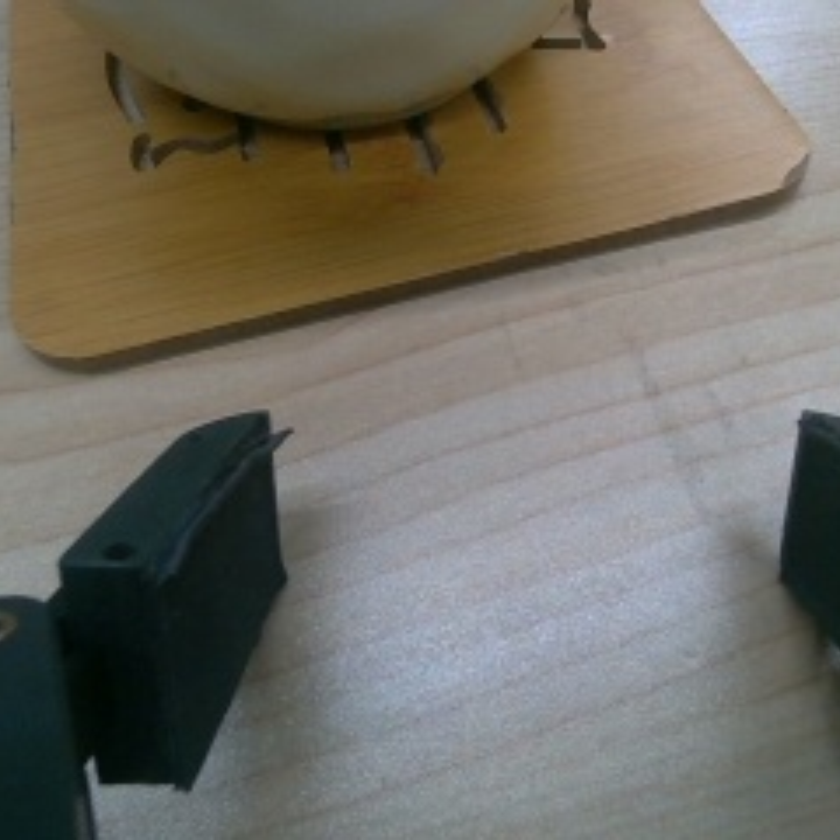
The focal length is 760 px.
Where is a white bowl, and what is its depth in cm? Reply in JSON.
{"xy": [309, 54], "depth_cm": 10.6}
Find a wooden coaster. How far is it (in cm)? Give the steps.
Pixel: (288, 246)
Edge pixels: (12, 180), (792, 180)
Size in the image = 792 - 12 = 780 px
True size ≈ 14.1 cm
Distance = focal length · true size / size in the image = 760 · 14.1 / 780 = 13.7 cm
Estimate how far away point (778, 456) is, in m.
0.112
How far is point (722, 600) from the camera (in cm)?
10.2
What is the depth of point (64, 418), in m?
0.117
